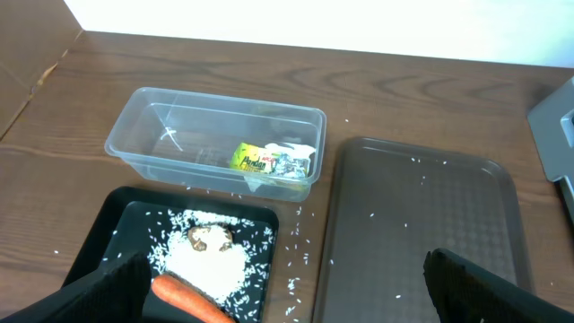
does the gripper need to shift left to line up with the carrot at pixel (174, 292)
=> yes
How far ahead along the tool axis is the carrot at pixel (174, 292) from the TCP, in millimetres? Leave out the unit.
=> 203
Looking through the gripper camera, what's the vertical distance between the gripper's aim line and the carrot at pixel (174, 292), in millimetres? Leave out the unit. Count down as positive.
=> +261
